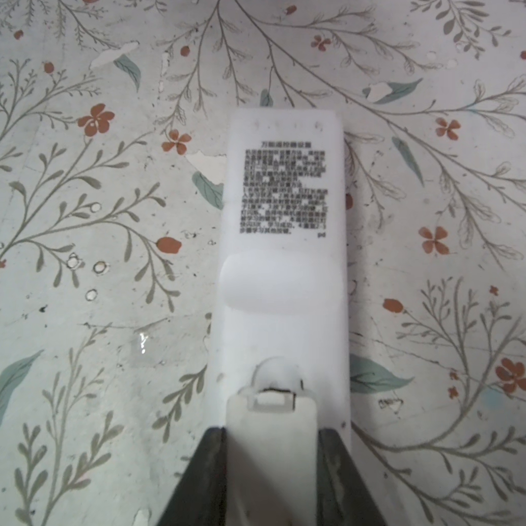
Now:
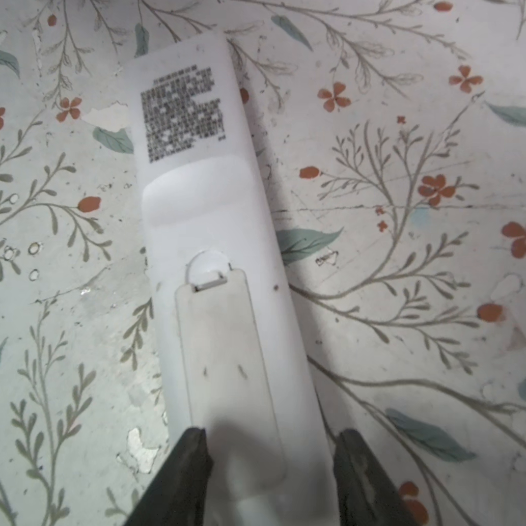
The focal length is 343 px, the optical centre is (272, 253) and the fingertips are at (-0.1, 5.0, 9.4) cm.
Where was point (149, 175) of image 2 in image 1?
[237, 245]
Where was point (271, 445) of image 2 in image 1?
out of view
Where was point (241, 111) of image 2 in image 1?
[343, 214]
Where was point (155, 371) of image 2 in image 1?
[184, 453]
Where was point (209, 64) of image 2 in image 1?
[324, 148]
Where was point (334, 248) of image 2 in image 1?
[400, 396]
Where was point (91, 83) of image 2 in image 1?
[205, 126]
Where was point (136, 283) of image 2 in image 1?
[192, 347]
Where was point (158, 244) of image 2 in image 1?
[230, 328]
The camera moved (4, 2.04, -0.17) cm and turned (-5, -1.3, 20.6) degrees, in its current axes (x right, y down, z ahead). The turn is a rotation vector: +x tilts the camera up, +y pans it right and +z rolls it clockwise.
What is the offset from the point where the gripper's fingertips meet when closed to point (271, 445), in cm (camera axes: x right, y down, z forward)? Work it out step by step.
Match in image 1: out of view, so can't triangulate
Estimated depth ≈ 9.9 cm
Right of the camera ≈ 0.0 cm
Down from the camera ≈ 5.2 cm
From the fingertips = (right, down, depth) − fingertips = (0.0, 5.2, 9.9) − (-0.1, 5.0, 9.4) = (0.1, 0.2, 0.5) cm
If I closed now, would that point be between the fingertips? yes
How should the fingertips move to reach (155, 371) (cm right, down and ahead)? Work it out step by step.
Match in image 1: (184, 453)
Lens distortion: small
Without the rotation = (184, 453) rotated by (5, 1.3, -20.6) degrees = (263, 430)
Shift in x = 263 − 155 = 108 px
Pixels from centre = 263 − 272 = -9 px
Depth = (focal length × move right − pixels from centre × move ahead) ÷ shift = (343 × 4 − (-9) × (-0.17)) ÷ 108 = (1372 − 1.53) ÷ 108 = 1370.47 ÷ 108 = 12.7 cm
Right of the camera ≈ -4.3 cm
Down from the camera ≈ 4.1 cm
From the fingertips = (right, down, depth) − fingertips = (-4.3, 4.1, 12.7) − (-0.1, 5.0, 9.4) = (-4.2, -0.9, 3.3) cm
If I closed now, would that point be between the fingertips? no
